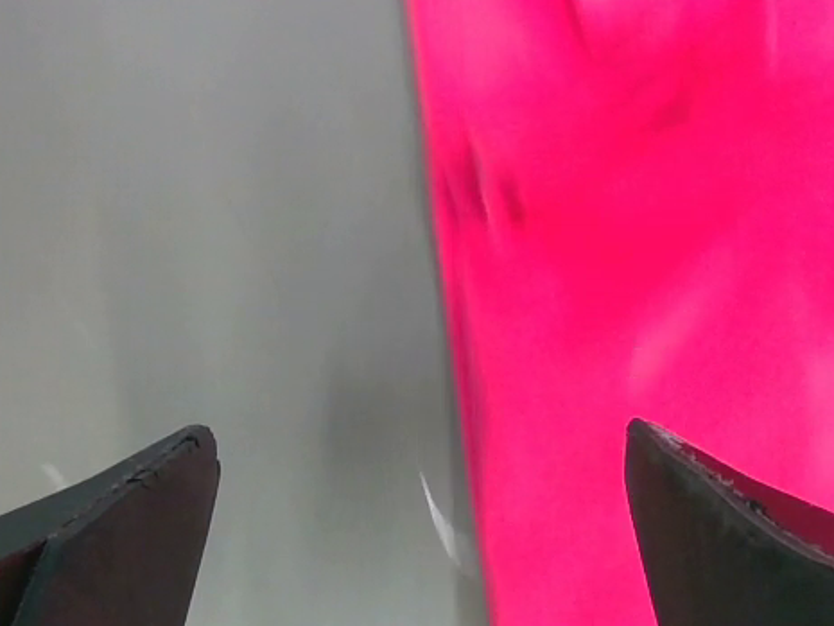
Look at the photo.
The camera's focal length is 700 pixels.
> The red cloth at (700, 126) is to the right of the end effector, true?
Yep.
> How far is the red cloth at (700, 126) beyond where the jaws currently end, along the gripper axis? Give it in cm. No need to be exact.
11 centimetres.
